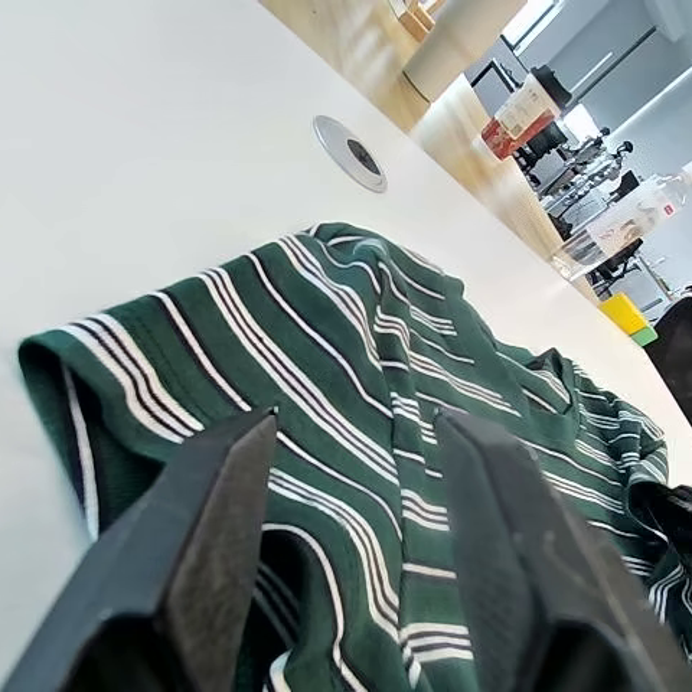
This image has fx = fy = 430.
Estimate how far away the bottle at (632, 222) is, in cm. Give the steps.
Physical span ≈ 5.7 cm
Edge pixels: (617, 202), (642, 236)
Span in the image = √((642 − 617)² + (236 − 202)²) = 42 px
Depth = focal length × physical span ÷ span in the image = 430 × 5.7 ÷ 42 = 58.4 cm
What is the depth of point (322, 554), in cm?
10.3
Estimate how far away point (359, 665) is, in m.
0.10
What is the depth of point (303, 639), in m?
0.10
